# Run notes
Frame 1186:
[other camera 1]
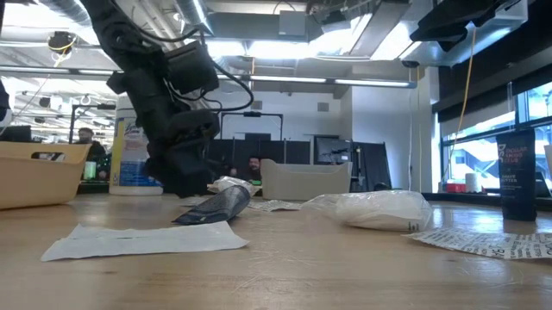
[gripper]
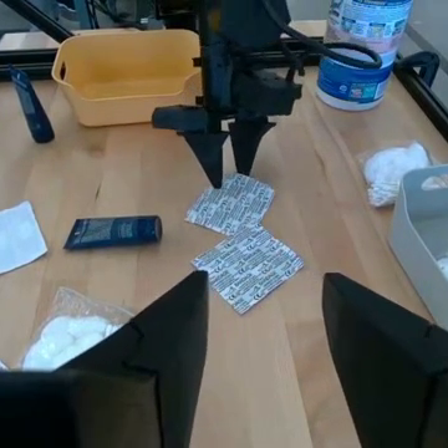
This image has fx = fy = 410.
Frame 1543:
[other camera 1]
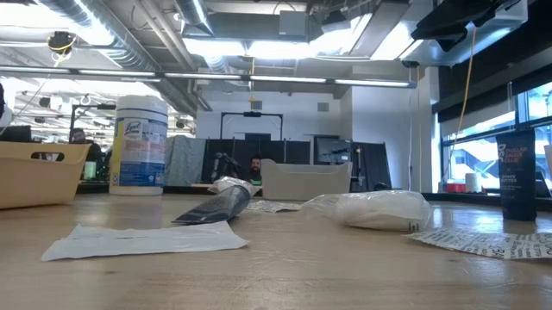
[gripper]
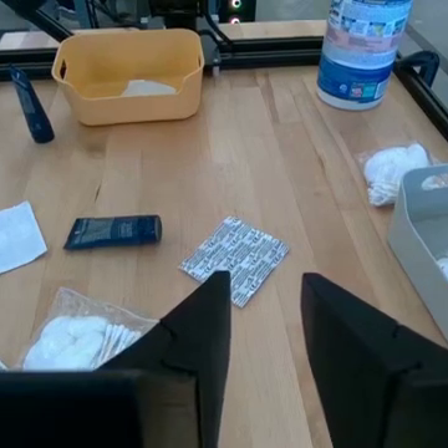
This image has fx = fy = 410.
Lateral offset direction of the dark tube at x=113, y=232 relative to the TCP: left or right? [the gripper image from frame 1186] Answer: left
